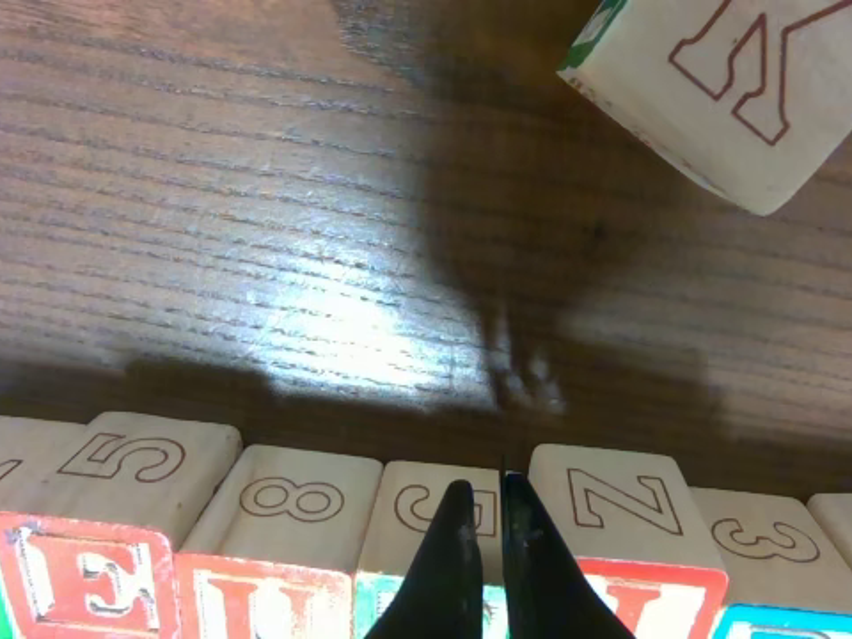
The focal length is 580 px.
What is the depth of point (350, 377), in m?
0.114
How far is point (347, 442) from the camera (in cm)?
12.1
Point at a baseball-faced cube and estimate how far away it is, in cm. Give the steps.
Location: (87, 568)
Endpoints: (4, 575), (173, 575)
Apparent size = 173 - 4 = 169 px
True size ≈ 2.9 cm
Depth = focal length * true size / apparent size = 580 * 2.9 / 169 = 10.0 cm
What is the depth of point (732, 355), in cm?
11.0
